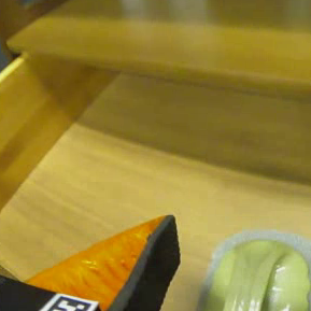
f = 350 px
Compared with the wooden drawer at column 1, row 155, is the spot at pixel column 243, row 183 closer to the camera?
Yes.
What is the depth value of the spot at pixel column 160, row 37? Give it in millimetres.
226 millimetres.
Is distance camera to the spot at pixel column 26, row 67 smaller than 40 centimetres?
Yes.
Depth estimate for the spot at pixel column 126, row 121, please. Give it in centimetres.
35.2 centimetres.
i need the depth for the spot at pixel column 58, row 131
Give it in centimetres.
36.8 centimetres.
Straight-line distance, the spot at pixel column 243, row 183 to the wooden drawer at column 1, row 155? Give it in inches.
8.9 inches.
